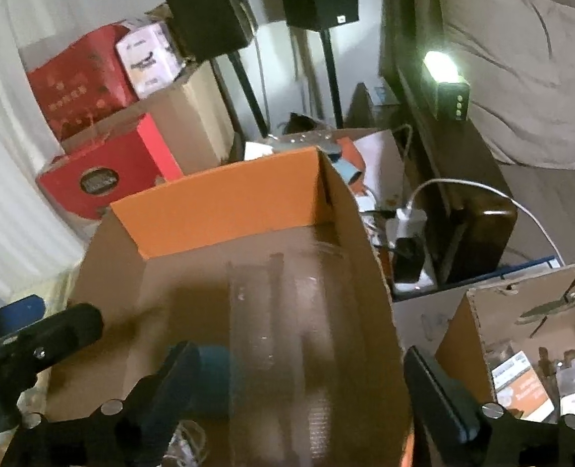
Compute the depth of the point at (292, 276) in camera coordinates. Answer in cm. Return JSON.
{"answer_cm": 30.1}
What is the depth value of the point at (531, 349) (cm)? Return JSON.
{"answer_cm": 25.3}
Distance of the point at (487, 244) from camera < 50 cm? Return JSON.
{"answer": true}
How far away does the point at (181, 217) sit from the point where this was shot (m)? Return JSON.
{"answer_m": 0.323}
